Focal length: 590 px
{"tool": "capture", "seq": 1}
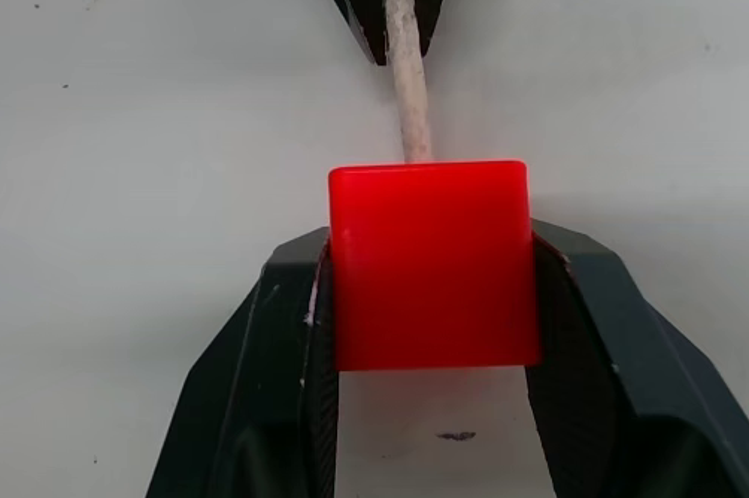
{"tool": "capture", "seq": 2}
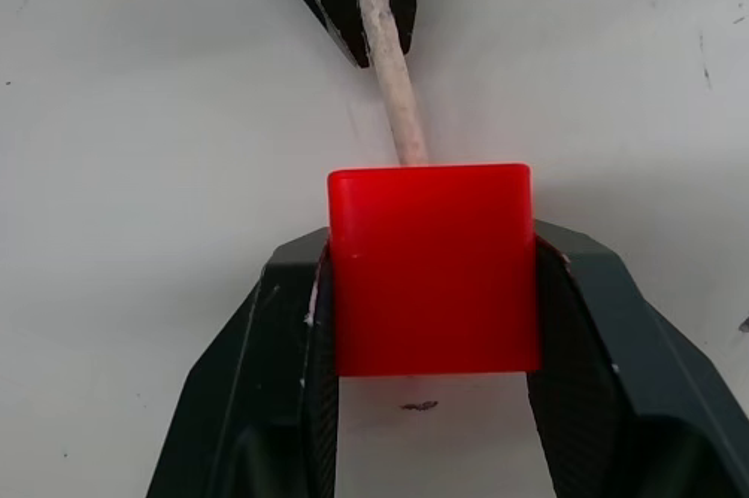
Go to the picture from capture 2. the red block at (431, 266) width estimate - 27 mm.
